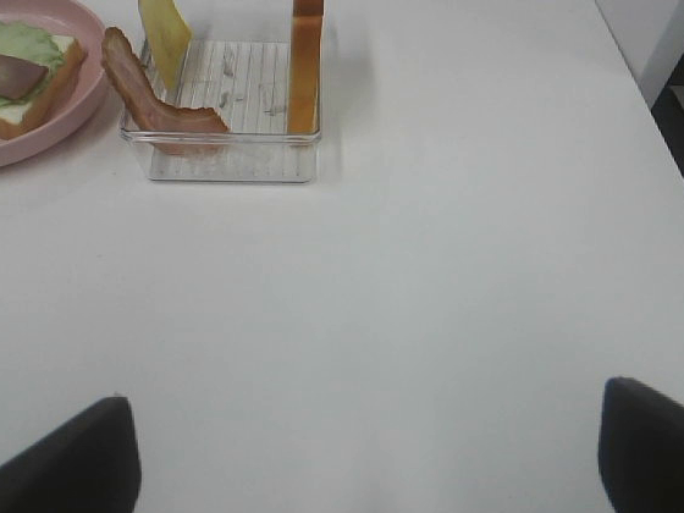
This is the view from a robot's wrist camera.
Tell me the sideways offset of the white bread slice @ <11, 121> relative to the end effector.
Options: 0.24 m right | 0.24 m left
0.24 m left

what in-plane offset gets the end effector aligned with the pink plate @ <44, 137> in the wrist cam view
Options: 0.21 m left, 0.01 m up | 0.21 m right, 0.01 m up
0.21 m left, 0.01 m up

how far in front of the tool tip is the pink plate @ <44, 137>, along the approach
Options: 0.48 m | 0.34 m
0.34 m

